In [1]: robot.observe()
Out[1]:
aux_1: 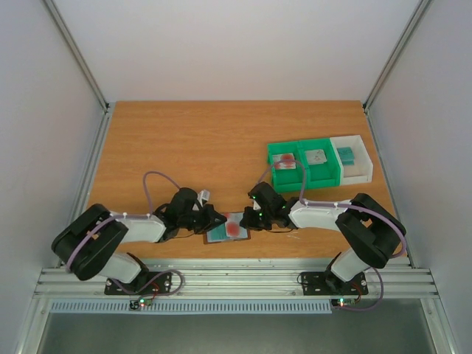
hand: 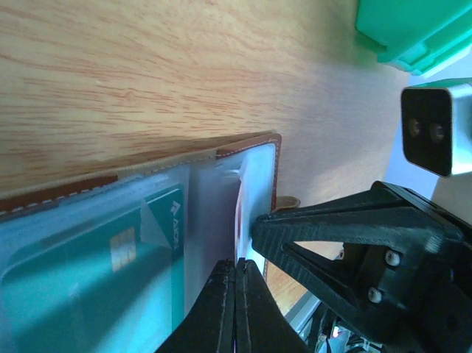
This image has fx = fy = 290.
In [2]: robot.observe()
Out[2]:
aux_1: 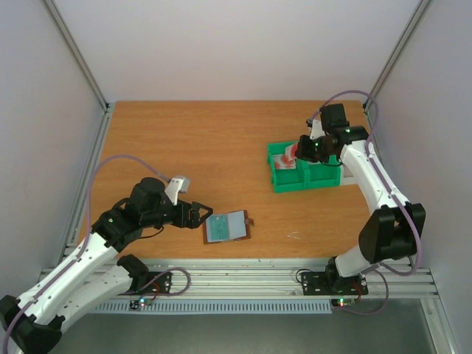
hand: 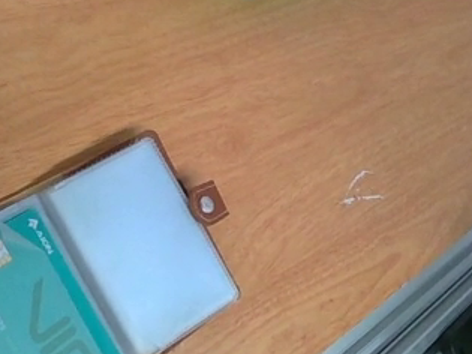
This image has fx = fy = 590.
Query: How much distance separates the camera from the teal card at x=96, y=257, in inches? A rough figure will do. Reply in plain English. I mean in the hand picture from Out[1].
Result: The teal card at x=96, y=257 sits about 3 inches away.
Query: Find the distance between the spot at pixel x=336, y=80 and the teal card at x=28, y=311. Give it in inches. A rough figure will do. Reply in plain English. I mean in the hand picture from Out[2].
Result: Best guess: 11 inches.
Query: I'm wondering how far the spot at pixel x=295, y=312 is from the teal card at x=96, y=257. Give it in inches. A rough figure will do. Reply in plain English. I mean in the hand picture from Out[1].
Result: Estimated: 11 inches.
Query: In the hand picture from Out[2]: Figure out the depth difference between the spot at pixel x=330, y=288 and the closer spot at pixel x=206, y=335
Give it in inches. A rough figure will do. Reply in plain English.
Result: Close to 3 inches.
